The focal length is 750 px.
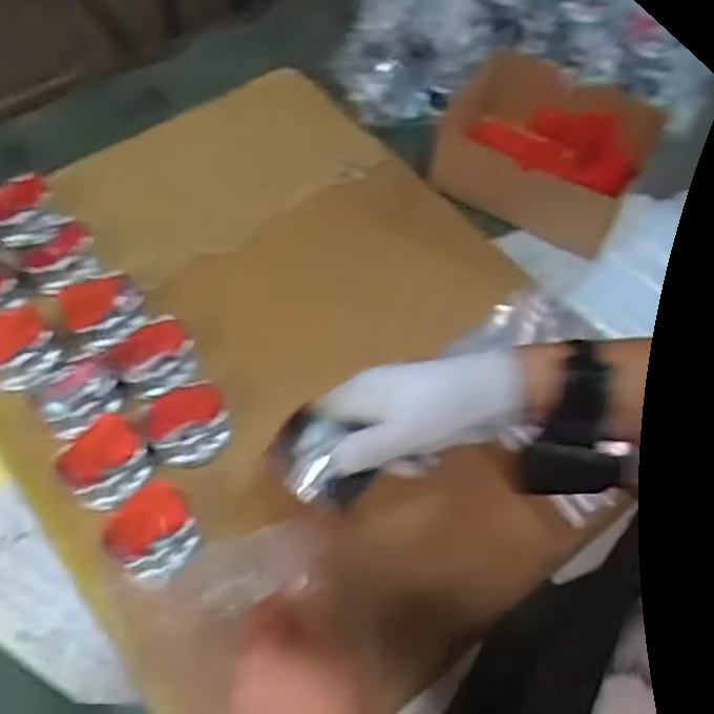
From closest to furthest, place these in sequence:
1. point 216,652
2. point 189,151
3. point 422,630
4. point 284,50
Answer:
point 216,652 < point 422,630 < point 189,151 < point 284,50

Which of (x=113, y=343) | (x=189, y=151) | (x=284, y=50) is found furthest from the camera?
(x=284, y=50)

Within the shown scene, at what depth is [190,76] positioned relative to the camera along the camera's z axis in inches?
36.07

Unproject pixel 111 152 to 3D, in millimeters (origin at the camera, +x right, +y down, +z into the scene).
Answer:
(-249, -208, 762)

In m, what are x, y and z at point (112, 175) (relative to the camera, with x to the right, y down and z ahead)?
(-0.244, -0.181, 0.749)

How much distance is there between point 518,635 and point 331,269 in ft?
1.278

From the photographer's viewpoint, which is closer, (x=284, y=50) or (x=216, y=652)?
(x=216, y=652)

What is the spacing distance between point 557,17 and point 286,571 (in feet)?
2.205

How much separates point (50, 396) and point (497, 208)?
0.478m

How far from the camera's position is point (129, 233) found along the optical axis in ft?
2.423

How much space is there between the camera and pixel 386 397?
0.476 m

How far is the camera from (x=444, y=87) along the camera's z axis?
85.7 centimetres

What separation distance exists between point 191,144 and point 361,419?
43.6cm

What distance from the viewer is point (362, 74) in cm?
83.7

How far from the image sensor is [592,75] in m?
0.796

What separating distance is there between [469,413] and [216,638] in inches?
9.97

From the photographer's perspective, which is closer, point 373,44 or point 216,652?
point 216,652

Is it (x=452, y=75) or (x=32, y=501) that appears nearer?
(x=32, y=501)

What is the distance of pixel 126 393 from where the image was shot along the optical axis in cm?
64.3

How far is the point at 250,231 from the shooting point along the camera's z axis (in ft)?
2.563

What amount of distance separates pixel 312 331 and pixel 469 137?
10.33 inches

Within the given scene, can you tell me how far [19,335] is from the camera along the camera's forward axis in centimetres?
67.8

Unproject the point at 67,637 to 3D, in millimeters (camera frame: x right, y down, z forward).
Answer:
(-224, 217, 580)
